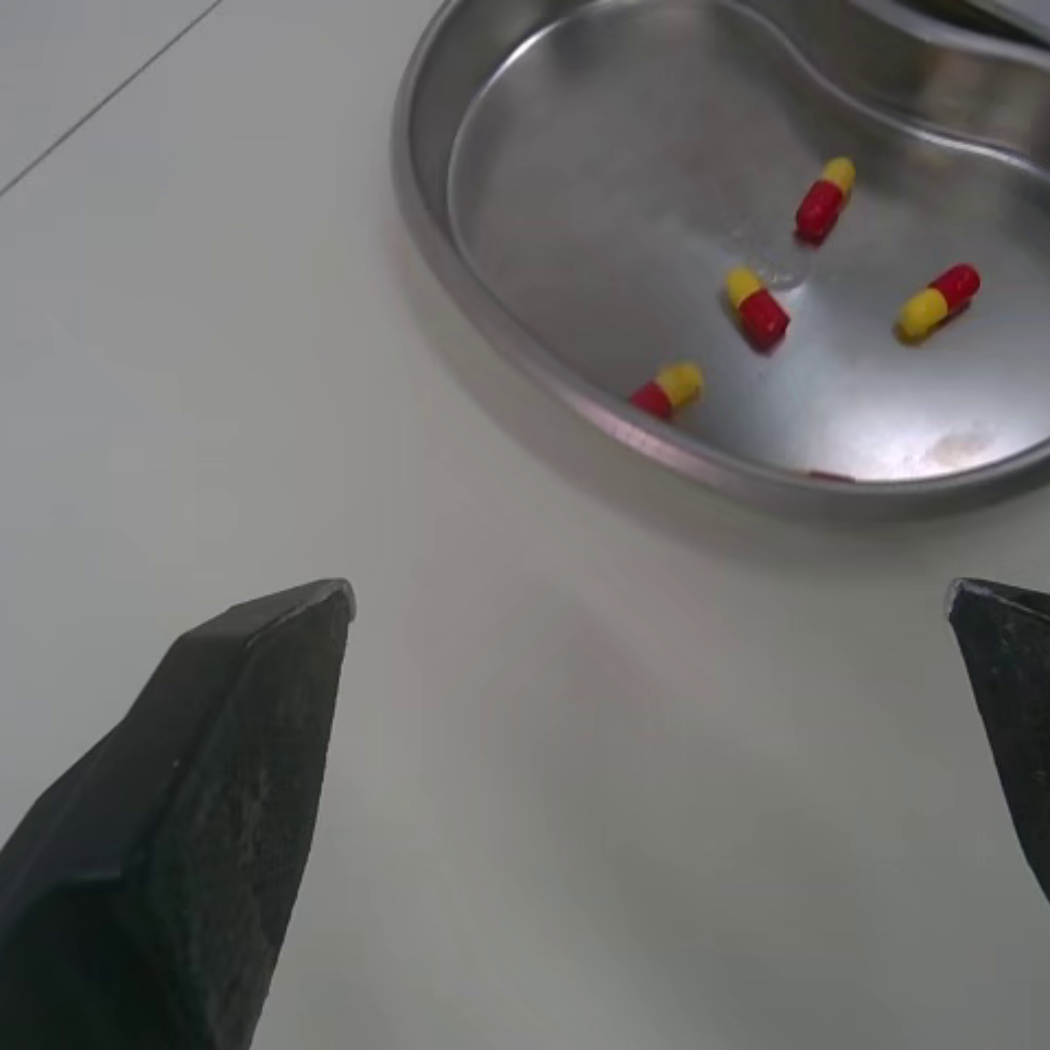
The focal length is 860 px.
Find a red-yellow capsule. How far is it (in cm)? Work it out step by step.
Pixel: (825, 202)
Edges: (805, 236), (848, 160)
Apparent size = sqrt((848 - 805)^2 + (236 - 160)^2) = 87 px
Real size ≈ 2.1 cm
Distance from the camera = focal length * real size / apparent size = 860 * 2.1 / 87 = 20.8 cm
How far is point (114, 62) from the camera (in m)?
0.27
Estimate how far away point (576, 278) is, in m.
0.21
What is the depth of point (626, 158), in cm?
22.0
